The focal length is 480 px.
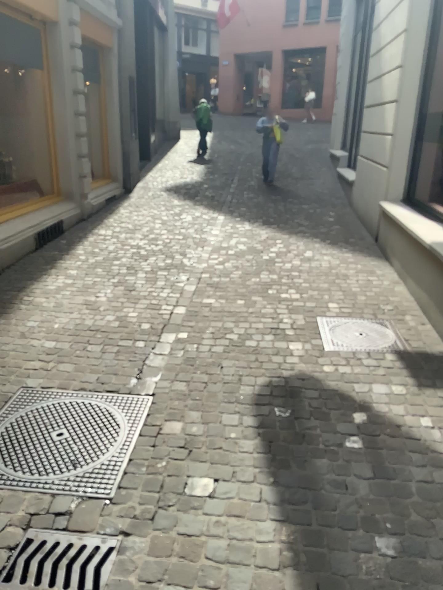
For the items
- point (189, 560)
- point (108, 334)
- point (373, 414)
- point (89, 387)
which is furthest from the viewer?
point (108, 334)

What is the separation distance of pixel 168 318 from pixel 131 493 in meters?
1.96

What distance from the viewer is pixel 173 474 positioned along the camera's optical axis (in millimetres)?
2246

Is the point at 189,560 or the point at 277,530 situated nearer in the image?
the point at 189,560

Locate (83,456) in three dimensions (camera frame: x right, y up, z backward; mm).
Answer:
(-683, -834, -2393)

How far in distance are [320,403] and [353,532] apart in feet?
3.04

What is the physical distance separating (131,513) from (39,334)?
1951mm

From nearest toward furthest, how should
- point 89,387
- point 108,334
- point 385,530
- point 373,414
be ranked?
point 385,530 → point 373,414 → point 89,387 → point 108,334

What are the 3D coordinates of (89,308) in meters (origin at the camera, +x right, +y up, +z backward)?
(-1.11, -0.17, -4.10)

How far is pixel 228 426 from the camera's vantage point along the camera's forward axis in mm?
2609

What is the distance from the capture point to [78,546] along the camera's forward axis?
1.89m

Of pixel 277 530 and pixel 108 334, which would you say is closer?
pixel 277 530

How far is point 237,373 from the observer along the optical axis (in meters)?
3.15

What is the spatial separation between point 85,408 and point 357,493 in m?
1.54

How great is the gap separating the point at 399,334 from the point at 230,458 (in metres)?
1.91

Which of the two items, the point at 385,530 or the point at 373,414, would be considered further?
the point at 373,414

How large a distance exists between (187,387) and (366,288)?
2.35 metres

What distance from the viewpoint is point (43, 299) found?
4238mm

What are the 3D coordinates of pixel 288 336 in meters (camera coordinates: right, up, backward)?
(0.51, -0.36, -3.66)

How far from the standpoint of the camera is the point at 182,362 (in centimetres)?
329

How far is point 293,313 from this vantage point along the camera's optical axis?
4.07 metres

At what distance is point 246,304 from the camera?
4273 mm

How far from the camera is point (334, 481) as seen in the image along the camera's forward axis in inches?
86.7
